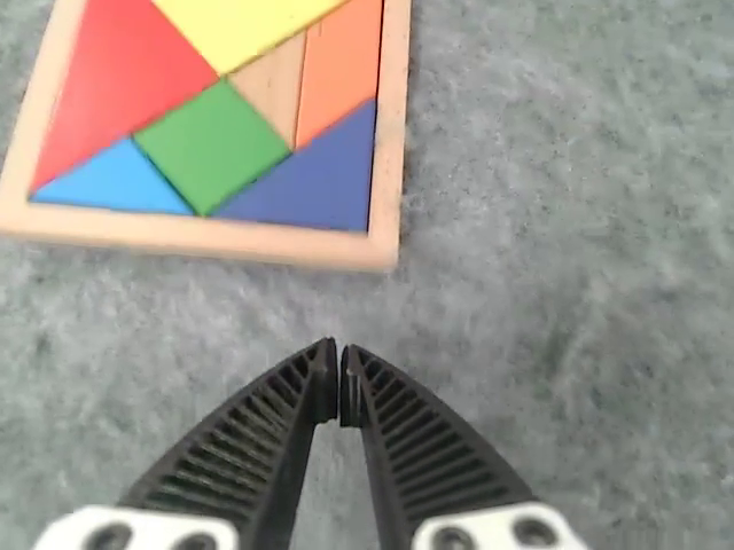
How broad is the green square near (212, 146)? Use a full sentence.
Side to side, the width of the green square near (212, 146) is about 3.6 cm.
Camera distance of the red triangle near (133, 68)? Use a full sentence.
The depth of the red triangle near (133, 68) is 17.2 cm.
